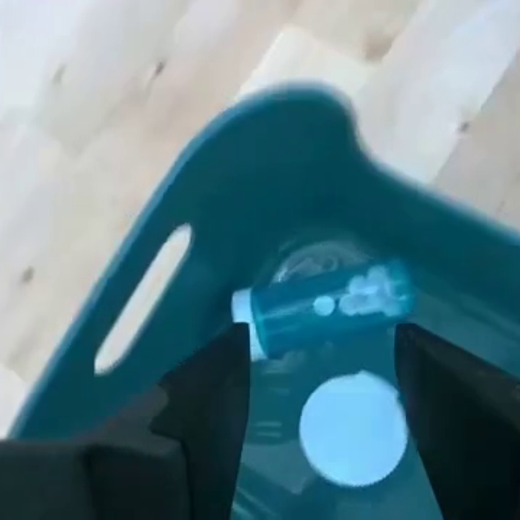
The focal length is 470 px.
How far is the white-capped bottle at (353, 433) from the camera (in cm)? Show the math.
Actual span: about 2.7 cm
Edge pixels: (339, 377), (366, 485)
Span in the image = sqrt((366 - 339)^2 + (485 - 377)^2) = 111 px
Distance from the camera = focal length * actual span / span in the image = 470 * 2.7 / 111 = 11.4 cm
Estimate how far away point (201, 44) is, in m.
0.213
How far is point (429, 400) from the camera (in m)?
0.085
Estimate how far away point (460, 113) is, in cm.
19.1
